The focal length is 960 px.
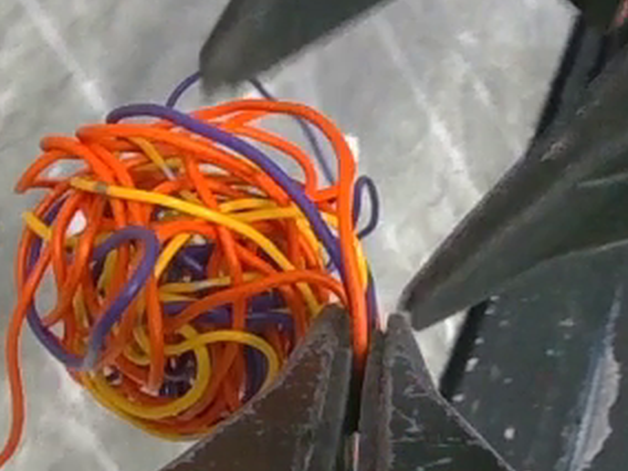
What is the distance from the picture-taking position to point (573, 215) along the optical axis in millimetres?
162

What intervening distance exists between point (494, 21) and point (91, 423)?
0.249 meters

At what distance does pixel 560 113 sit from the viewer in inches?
16.66

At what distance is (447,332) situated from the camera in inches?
13.64

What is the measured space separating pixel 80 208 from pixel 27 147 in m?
0.123

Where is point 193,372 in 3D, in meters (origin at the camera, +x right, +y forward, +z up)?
(-0.019, 0.158, -0.022)

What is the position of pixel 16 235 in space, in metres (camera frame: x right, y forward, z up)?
(-0.077, 0.260, 0.000)

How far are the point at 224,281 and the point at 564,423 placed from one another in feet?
0.837

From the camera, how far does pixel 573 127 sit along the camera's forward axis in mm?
147

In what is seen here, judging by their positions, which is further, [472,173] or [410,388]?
[472,173]

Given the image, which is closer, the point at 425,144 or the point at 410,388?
the point at 410,388

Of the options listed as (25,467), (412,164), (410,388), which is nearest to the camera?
(410,388)

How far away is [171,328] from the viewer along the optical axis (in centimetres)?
15.0

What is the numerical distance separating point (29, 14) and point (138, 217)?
0.153 m

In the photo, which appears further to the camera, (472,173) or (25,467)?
(472,173)

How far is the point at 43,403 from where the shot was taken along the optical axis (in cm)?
25.2

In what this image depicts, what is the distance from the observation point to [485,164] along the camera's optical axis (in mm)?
382

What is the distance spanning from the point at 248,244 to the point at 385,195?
0.200 metres

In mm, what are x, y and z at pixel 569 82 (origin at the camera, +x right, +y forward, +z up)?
(119, 433, 71)

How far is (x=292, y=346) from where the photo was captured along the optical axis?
0.155 m

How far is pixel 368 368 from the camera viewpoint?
0.116 m

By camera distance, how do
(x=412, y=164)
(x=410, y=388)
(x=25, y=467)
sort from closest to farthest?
(x=410, y=388)
(x=25, y=467)
(x=412, y=164)

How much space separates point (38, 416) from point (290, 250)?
0.127m
